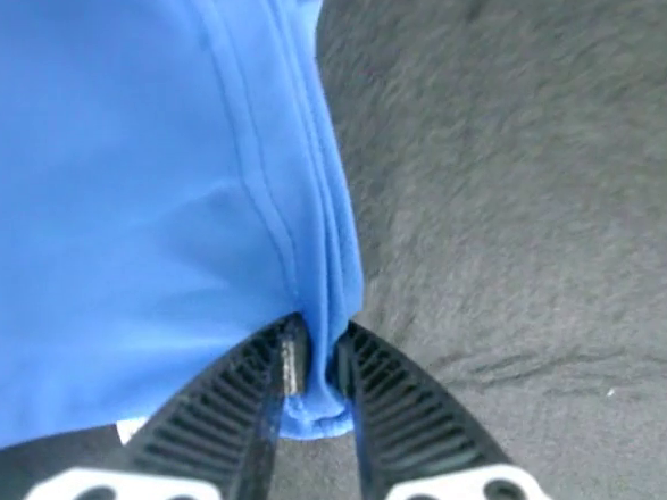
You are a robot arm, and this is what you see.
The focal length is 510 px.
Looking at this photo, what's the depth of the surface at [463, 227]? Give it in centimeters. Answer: 16.1 cm
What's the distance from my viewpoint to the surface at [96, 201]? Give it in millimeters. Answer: 153 mm
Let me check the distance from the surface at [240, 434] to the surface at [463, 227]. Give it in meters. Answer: 0.099 m
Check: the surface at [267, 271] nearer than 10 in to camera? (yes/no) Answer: yes
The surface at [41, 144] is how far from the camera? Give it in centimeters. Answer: 14.7 cm
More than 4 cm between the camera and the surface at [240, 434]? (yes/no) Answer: yes
